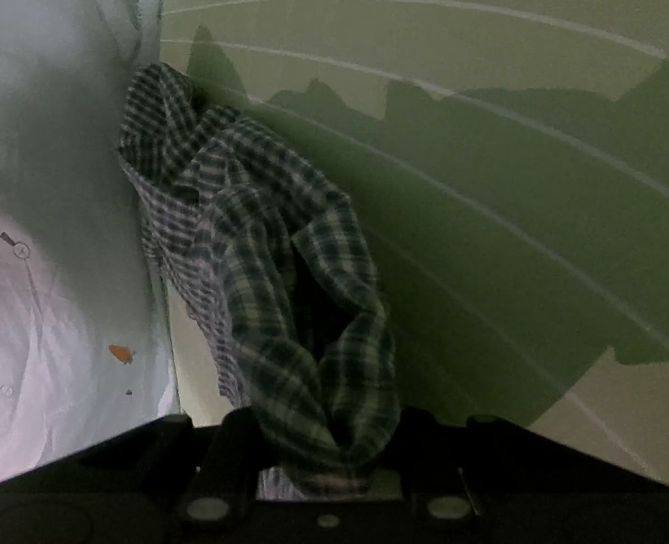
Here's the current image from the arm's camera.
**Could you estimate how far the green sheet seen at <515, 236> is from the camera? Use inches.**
5.5 in

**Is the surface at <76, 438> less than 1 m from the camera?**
Yes

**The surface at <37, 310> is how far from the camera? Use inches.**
19.3 in

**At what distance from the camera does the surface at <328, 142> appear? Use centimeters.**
21.8 cm

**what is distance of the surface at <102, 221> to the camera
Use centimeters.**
51.4 cm

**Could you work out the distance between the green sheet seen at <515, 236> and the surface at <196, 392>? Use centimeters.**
64.2 cm

